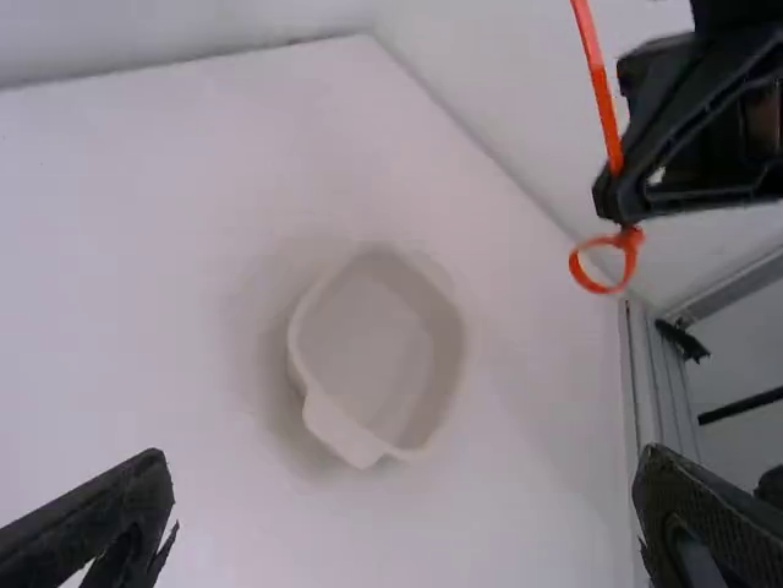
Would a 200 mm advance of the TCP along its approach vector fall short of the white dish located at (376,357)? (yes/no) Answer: Yes.
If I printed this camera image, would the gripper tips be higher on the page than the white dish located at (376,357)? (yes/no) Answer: No.
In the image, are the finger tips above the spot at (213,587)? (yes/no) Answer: Yes.
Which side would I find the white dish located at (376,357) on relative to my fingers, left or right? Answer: Left.
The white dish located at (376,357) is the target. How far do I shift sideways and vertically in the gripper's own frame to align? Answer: 22 mm to the left, then 151 mm down.
